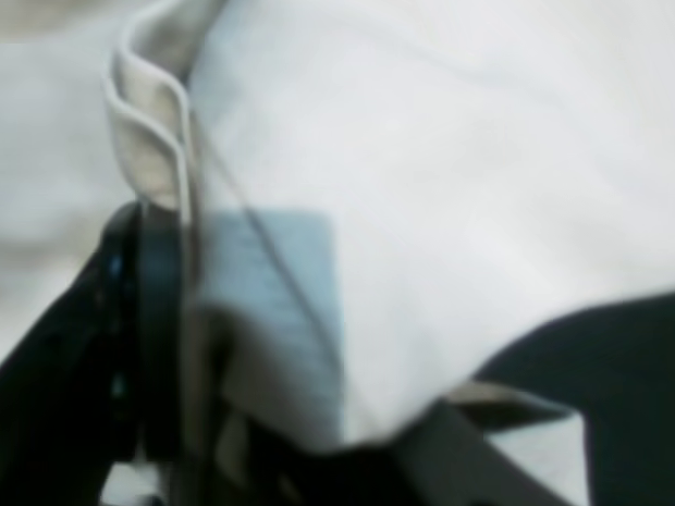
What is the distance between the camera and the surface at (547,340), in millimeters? 216
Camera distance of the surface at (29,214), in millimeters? 168
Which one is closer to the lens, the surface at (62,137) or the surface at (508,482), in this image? surface at (508,482)
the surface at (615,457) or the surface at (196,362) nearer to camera surface at (196,362)
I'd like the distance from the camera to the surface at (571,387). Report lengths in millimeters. 220
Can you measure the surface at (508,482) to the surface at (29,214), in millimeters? 154
